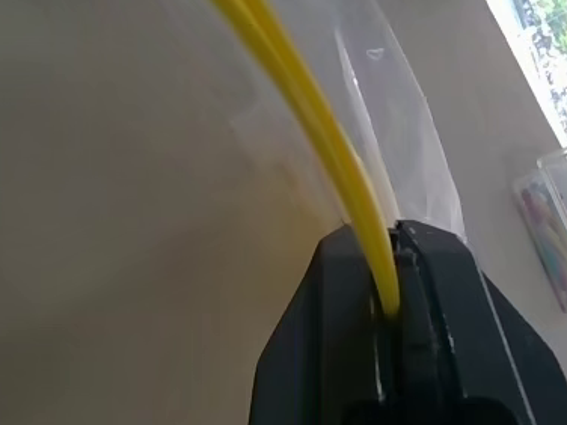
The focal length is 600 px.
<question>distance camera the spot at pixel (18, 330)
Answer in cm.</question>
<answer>10.3 centimetres</answer>
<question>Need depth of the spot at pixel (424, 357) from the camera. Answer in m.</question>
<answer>0.063 metres</answer>
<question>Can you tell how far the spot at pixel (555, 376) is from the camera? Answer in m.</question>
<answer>0.063 metres</answer>
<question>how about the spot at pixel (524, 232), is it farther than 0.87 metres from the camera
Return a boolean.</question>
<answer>false</answer>
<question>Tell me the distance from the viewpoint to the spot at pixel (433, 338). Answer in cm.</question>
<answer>6.5 centimetres</answer>
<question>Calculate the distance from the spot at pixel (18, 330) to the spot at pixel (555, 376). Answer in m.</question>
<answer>0.084 metres</answer>
